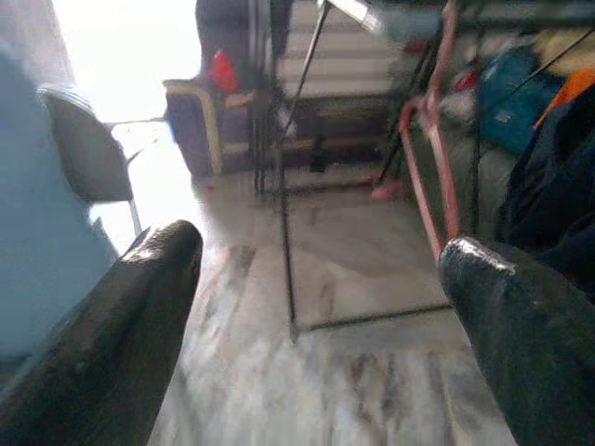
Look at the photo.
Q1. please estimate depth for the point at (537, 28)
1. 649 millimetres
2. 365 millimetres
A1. 2

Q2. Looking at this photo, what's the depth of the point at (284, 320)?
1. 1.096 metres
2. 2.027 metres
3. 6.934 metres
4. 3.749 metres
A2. 1

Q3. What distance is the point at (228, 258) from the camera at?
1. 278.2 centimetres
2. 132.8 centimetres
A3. 2

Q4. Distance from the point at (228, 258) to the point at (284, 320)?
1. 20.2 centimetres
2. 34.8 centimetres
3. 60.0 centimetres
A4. 2

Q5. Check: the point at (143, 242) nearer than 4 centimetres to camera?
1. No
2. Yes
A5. 1

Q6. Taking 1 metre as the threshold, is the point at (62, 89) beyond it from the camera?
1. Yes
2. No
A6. 2

